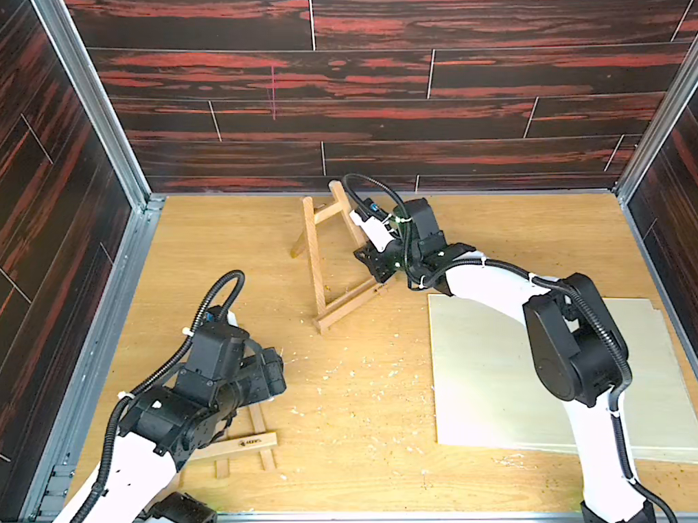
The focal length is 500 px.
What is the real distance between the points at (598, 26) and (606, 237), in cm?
46.4
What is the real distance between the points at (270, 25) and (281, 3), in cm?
4.4
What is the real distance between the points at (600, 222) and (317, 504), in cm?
86.3
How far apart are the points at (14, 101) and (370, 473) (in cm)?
83.6
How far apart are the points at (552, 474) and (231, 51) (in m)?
0.940
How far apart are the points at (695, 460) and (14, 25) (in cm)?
132.5
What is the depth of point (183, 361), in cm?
59.9
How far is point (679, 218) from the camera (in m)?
1.044
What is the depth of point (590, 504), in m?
0.659
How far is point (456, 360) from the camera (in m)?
0.943
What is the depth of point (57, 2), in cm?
87.9
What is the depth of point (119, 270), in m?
1.139
